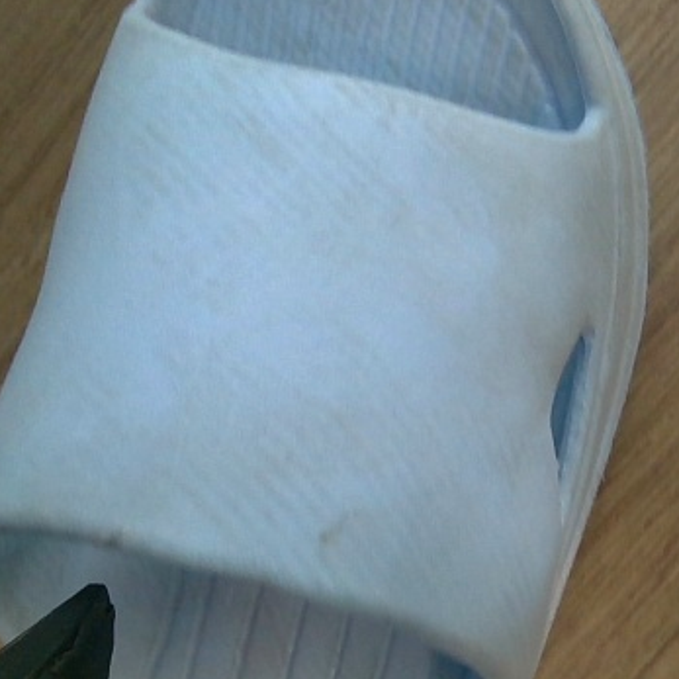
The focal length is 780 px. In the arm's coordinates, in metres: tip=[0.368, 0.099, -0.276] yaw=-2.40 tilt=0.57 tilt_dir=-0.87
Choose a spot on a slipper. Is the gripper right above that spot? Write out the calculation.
Slipper: at (314, 353)
Where the gripper would land: (435, 614)
Offset right in the picture ~ -0.016 m
Offset up in the picture ~ 0.033 m
Picture right, in the arm's axes = (cos(yaw), sin(yaw)) = (cos(-2.40), sin(-2.40)) = (-0.737, -0.675)
Picture up, in the arm's axes = (-sin(yaw), cos(yaw)) = (0.675, -0.737)
Move = offset right * picture right + offset up * picture up = -0.016 * (-0.737, -0.675) + 0.033 * (0.675, -0.737) = (0.034, -0.014) m
New position = tip + move = (0.368, 0.099) + (0.034, -0.014) = (0.402, 0.085) m
Length of the move = sqrt(0.034**2 + (-0.014)**2) = 0.037 m
Lined up (within 0.02 m)? 0.037 >= 0.02, so no
